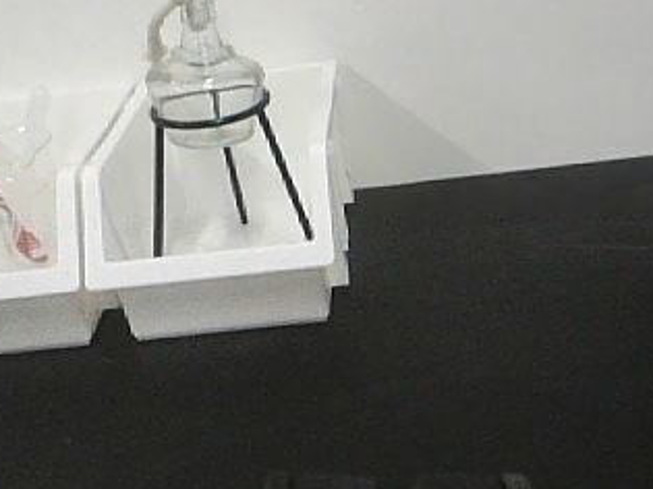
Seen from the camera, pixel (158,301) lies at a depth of 659 mm.
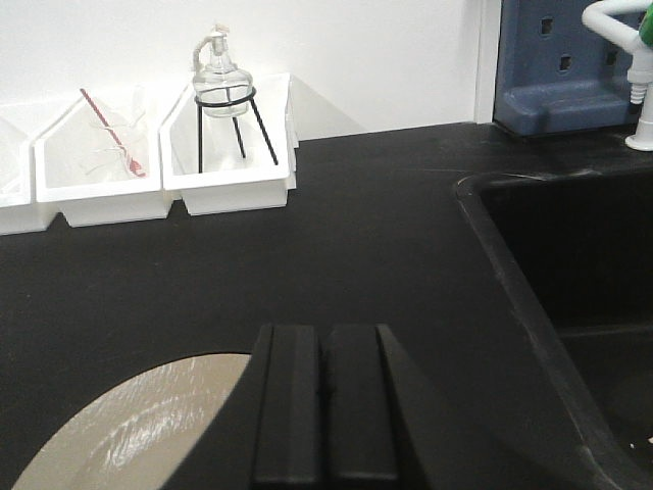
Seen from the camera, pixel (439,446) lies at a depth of 74 mm.
